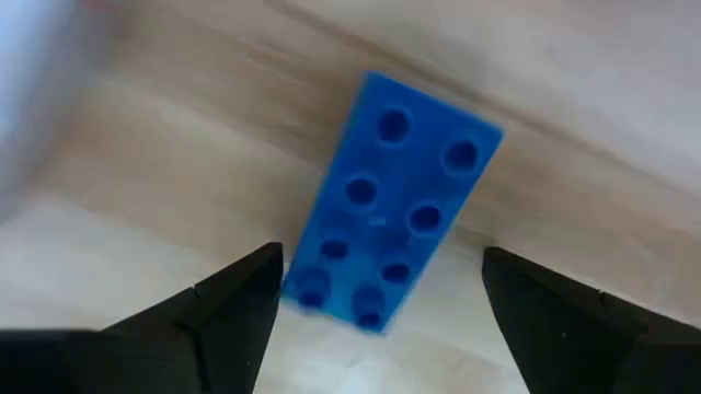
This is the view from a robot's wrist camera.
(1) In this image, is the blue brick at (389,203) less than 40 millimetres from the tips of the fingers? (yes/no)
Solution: yes
